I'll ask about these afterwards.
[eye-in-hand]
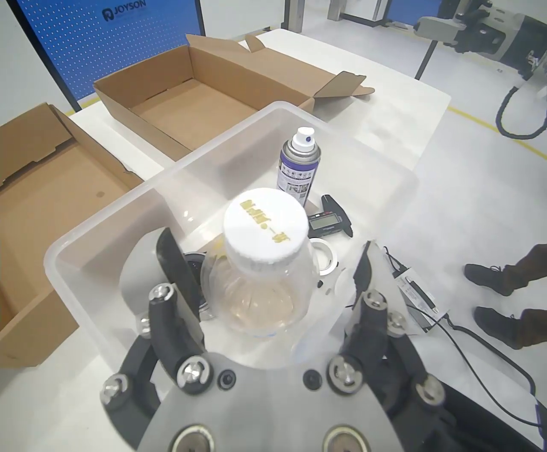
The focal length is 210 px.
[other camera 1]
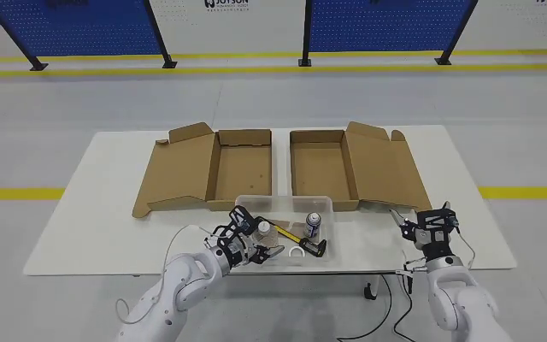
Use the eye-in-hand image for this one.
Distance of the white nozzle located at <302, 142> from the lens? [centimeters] 20.3
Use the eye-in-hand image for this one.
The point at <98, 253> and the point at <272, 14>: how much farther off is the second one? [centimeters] 228.6
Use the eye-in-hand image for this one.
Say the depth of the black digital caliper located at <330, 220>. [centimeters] 27.6
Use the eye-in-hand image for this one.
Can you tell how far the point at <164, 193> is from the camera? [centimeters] 19.3
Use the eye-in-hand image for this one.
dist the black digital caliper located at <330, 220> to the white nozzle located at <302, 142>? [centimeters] 11.4
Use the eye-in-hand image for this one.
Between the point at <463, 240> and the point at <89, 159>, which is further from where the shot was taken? point at <463, 240>
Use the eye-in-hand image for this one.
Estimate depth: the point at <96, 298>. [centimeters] 15.3
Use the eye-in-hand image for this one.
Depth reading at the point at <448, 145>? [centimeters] 160.4
